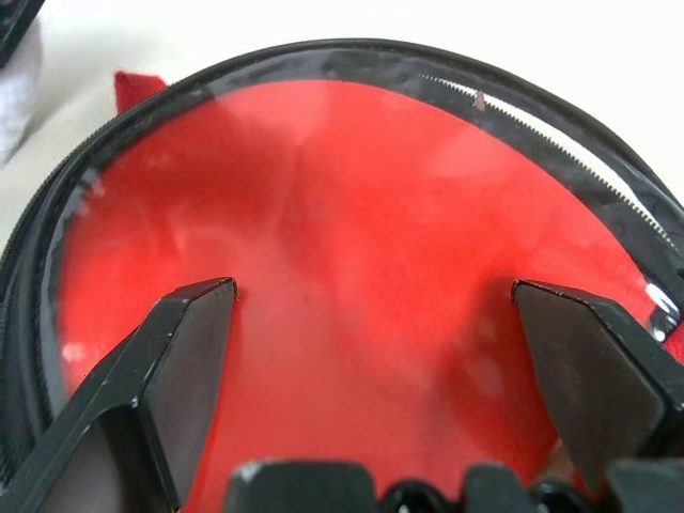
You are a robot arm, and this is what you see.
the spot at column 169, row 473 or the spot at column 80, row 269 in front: The spot at column 169, row 473.
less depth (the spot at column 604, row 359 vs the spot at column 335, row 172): The spot at column 604, row 359.
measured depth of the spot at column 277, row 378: 100 millimeters.
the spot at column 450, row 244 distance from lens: 115 millimeters.
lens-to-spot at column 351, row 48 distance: 151 millimeters.
